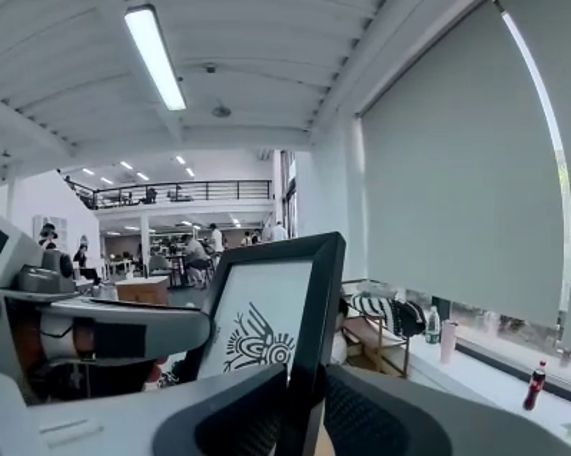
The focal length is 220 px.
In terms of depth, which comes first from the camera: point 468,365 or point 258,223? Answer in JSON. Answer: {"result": "point 468,365"}
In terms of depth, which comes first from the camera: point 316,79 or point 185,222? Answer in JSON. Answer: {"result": "point 316,79"}
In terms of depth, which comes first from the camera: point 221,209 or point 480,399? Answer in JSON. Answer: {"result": "point 480,399"}
